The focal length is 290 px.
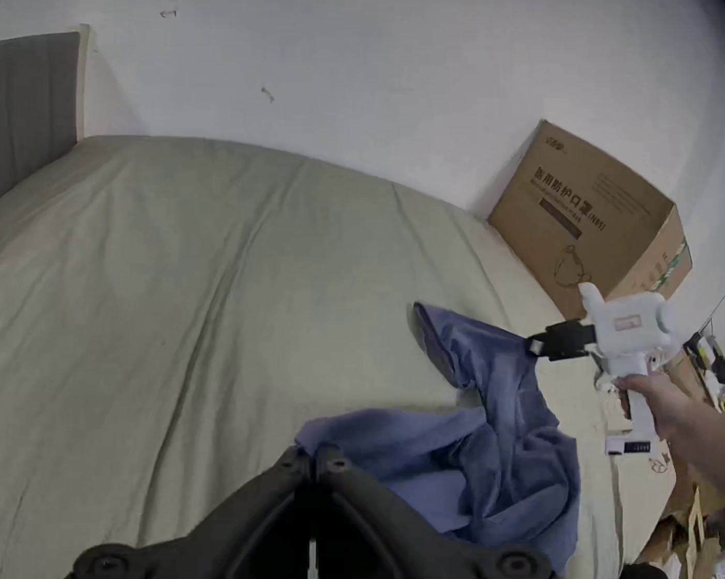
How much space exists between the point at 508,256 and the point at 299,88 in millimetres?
817

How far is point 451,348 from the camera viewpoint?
0.383 m

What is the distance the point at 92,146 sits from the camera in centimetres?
53.0

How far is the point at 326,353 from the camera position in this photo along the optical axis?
1.055ft

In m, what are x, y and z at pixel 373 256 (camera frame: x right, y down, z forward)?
(0.019, -0.058, 0.521)

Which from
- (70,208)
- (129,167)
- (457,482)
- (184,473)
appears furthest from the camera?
(129,167)

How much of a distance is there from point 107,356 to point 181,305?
0.103 metres

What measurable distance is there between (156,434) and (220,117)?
882 millimetres

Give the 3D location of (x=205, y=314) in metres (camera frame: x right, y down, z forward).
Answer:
(-0.171, 0.025, 0.291)

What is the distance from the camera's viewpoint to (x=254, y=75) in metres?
0.672

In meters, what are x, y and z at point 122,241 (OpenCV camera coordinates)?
(-0.330, -0.080, 0.318)

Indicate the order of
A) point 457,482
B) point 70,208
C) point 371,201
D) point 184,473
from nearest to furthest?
1. point 184,473
2. point 457,482
3. point 70,208
4. point 371,201

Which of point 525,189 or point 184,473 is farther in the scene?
point 525,189

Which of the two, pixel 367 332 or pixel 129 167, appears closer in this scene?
pixel 367 332

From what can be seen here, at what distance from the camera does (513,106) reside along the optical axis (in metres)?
0.863

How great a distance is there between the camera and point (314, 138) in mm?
845

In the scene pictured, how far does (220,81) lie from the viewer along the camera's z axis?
2.146ft

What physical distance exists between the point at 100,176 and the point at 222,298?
1.545ft

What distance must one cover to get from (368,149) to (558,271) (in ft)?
2.350

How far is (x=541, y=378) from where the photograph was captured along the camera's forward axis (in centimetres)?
47.4

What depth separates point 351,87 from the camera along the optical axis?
76.2 centimetres

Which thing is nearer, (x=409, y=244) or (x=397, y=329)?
(x=397, y=329)

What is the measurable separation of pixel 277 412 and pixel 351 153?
0.864m
